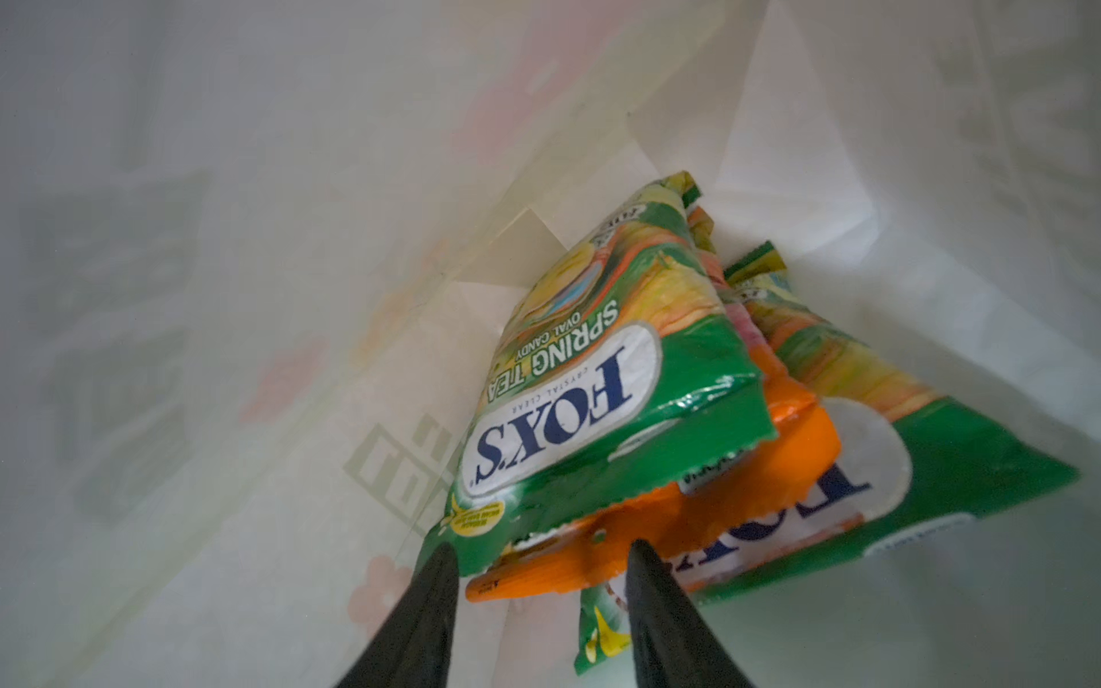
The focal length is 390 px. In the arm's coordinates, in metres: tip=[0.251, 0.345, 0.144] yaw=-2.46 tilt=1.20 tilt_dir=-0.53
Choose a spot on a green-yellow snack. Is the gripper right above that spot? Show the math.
Green-yellow snack: pixel (595, 381)
Where the gripper would land: (608, 570)
Offset right in the picture ≈ 0.014 m, ignoring height (the point only appears left of the landing spot because of the viewpoint)
Offset up in the picture ≈ 0.047 m
Picture right, in the arm's axes = (cos(yaw), sin(yaw)) = (cos(-2.46), sin(-2.46)) = (-0.777, -0.630)
Picture up, in the arm's axes = (-sin(yaw), cos(yaw)) = (0.630, -0.777)
Move = offset right · picture right + offset up · picture up = 0.014 · (-0.777, -0.630) + 0.047 · (0.630, -0.777) = (0.019, -0.045) m
Goal = tip + move = (0.251, 0.345) + (0.019, -0.045) = (0.270, 0.300) m
Distance to move = √(0.019² + (-0.045)²) = 0.049 m
Lined up (within 0.02 m)? 0.049 ≥ 0.02, so no
